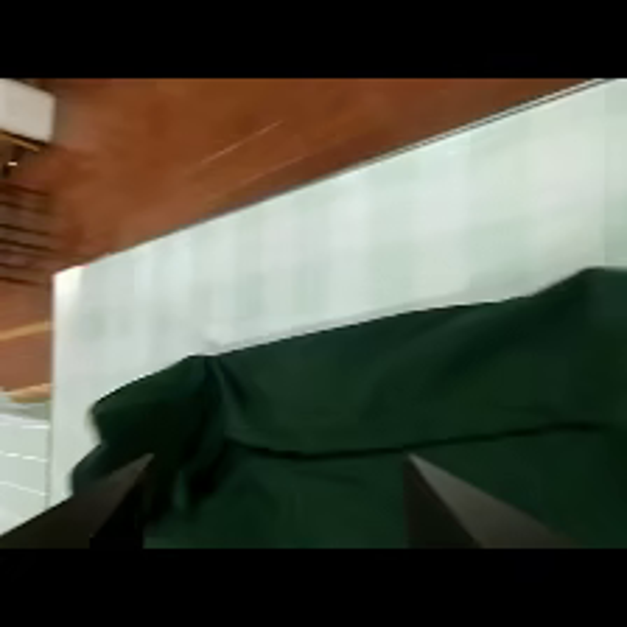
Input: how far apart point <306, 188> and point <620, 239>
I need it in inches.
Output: 9.7 inches
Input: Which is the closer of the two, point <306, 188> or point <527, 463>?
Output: point <527, 463>
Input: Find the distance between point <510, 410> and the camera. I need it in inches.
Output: 13.5 inches
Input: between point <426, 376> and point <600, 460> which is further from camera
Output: point <426, 376>
